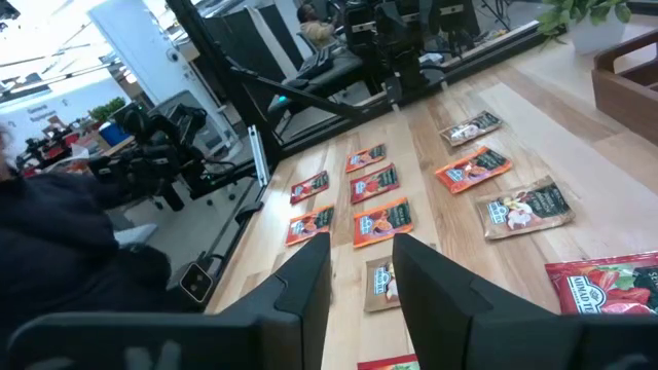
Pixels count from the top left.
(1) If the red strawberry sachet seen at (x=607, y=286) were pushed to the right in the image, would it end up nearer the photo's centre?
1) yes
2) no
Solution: 2
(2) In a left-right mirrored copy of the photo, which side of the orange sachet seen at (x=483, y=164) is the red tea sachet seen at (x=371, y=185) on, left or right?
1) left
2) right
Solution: 2
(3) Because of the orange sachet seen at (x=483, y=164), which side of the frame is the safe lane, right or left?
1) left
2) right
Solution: 1
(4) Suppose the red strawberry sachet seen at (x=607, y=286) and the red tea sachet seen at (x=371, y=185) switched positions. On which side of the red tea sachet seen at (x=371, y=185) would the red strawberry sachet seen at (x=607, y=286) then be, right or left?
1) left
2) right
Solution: 1
